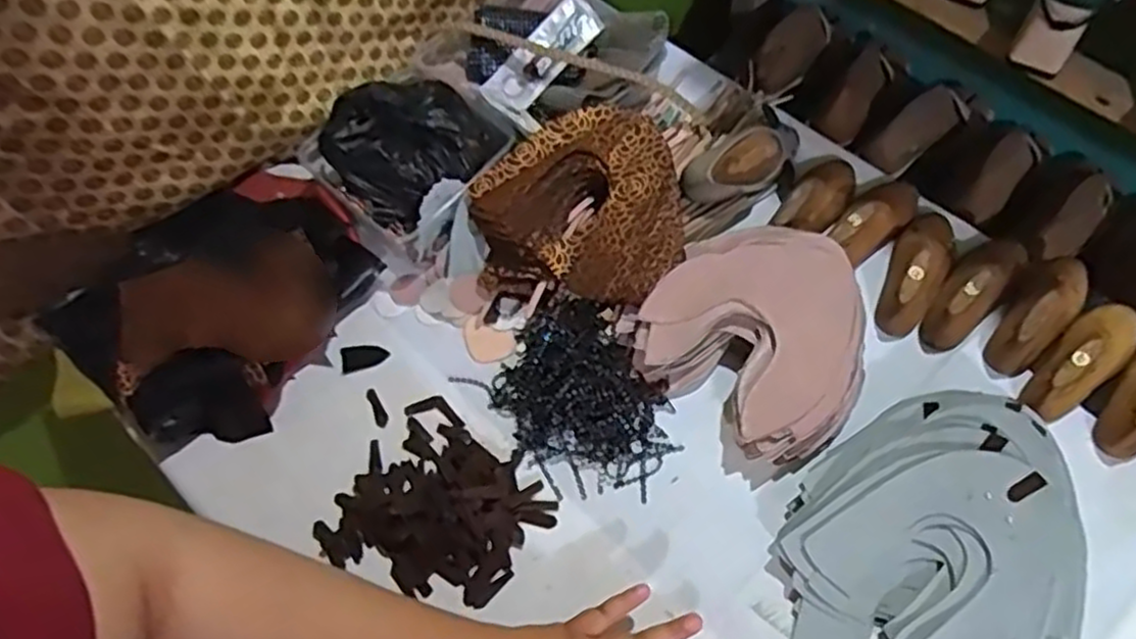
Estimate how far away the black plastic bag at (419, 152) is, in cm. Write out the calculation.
Opposite edges: (345, 192), (458, 92)
Actual size ≈ 14.1 cm
Size in the image = √((458 - 345)² + (192 - 92)²) = 151 px
Focal length ≈ 750 px
Depth = focal length × actual size / size in the image = 750 × 14.1 / 151 = 70.0 cm
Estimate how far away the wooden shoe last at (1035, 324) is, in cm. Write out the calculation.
Opposite edges: (1083, 263), (987, 367)
Actual size ≈ 12.5 cm
Size in the image = √((1083 - 987)² + (367 - 263)²) = 142 px
Depth = focal length × actual size / size in the image = 750 × 12.5 / 142 = 66.0 cm
